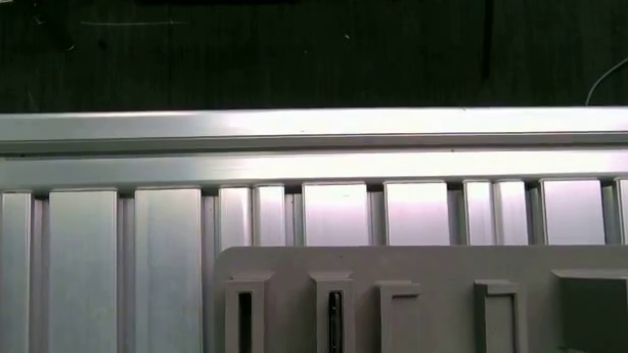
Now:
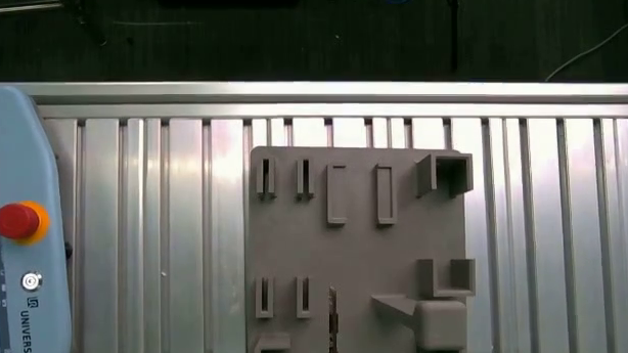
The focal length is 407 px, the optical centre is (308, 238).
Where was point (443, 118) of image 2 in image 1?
[598, 179]
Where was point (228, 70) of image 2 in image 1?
[218, 78]
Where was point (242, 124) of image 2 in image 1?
[201, 200]
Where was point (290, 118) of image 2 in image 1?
[299, 184]
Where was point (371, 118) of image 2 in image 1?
[459, 182]
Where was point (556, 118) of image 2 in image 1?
out of view
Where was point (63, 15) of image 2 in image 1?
[22, 16]
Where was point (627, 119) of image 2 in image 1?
out of view
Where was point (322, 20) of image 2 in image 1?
[329, 18]
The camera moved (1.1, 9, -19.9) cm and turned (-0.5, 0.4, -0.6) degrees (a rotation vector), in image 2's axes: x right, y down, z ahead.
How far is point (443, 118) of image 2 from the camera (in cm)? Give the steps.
In image 1: (598, 179)
Lens distortion: small
Without the rotation = (598, 179) rotated by (0.5, -0.4, 0.6) degrees = (595, 179)
Shift in x = 595 − 443 = 152 px
Pixels from centre = 595 − 308 = 287 px
Depth = (focal length × move right − pixels from centre × move ahead) ÷ shift = (407 × 1.1 − 287 × (-19.9)) ÷ 152 = (447.7 − (-5711.3)) ÷ 152 = 6159 ÷ 152 = 40.5 cm
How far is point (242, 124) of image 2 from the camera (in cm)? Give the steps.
In image 1: (201, 200)
Lens distortion: small
Without the rotation = (201, 200) rotated by (0.5, -0.4, 0.6) degrees = (198, 195)
Shift in y = 195 − 124 = 71 px
Pixels from centre = 195 − 238 = -43 px
Depth = (focal length × move down − pixels from centre × move ahead) ÷ shift = (407 × 9 − (-43) × (-19.9)) ÷ 71 = (3663 − 855.7) ÷ 71 = 2807.3 ÷ 71 = 39.5 cm
